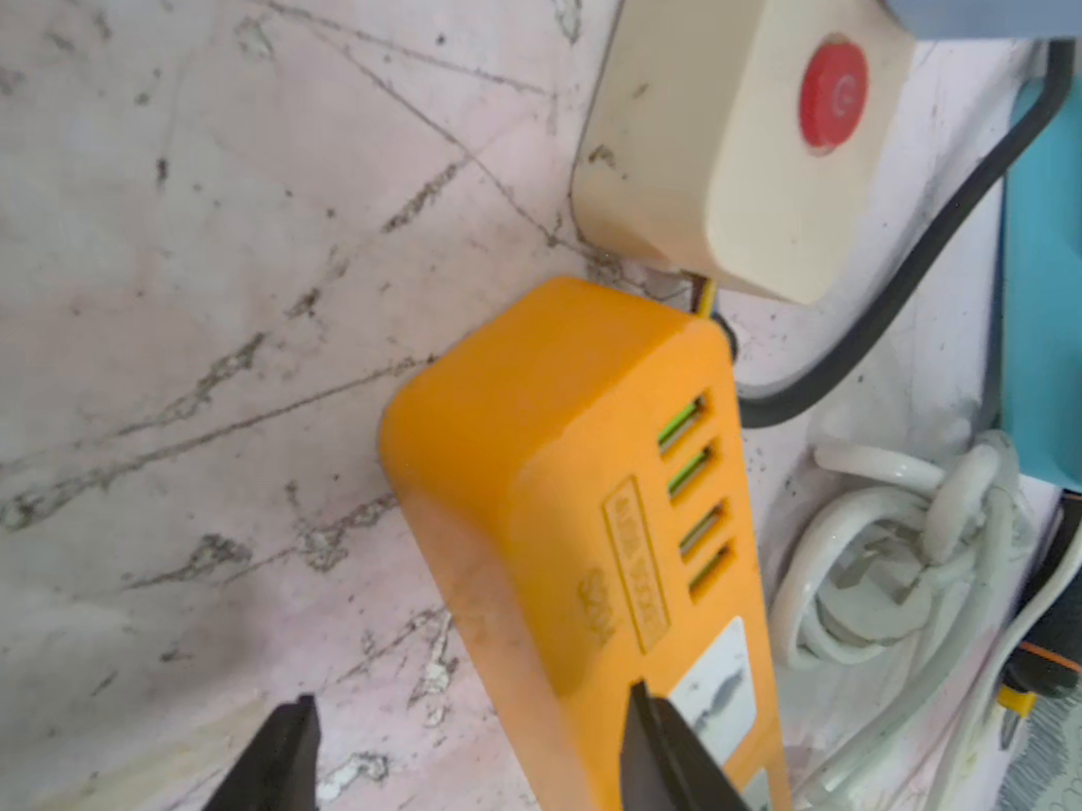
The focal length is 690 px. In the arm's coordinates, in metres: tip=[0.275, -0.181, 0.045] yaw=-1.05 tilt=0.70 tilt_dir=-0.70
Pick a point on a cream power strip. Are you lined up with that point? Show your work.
Cream power strip: at (757, 66)
Going straight down, the gripper lands at: (365, 633)
Offset right in the image ~ 0.049 m
Offset up in the image ~ 0.085 m
Image right, in the arm's axes = (cos(yaw), sin(yaw)) = (cos(-1.05), sin(-1.05)) = (0.498, -0.867)
Image up, in the arm's axes = (-sin(yaw), cos(yaw)) = (0.867, 0.498)
Move = offset right * image right + offset up * image up = 0.049 * (0.498, -0.867) + 0.085 * (0.867, 0.498) = (0.098, 0.000) m
New position = tip + move = (0.275, -0.181) + (0.098, 0.000) = (0.373, -0.181) m
Distance to move = sqrt(0.098**2 + 0.000**2) = 0.098 m
Lined up (within 0.02 m)? 0.098 >= 0.02, so no
